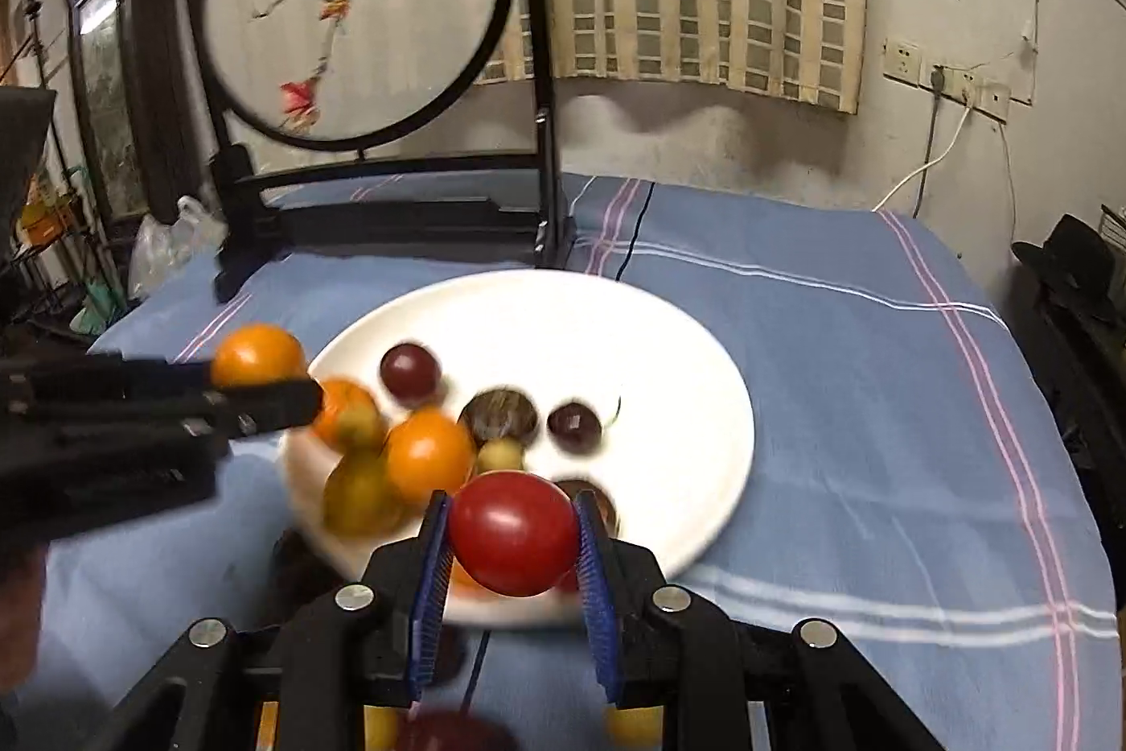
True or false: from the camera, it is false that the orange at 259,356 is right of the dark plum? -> true
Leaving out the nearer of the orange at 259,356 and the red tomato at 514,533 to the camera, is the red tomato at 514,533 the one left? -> no
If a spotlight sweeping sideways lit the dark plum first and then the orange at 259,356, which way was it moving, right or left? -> left
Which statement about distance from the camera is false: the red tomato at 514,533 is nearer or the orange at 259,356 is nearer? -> the orange is nearer
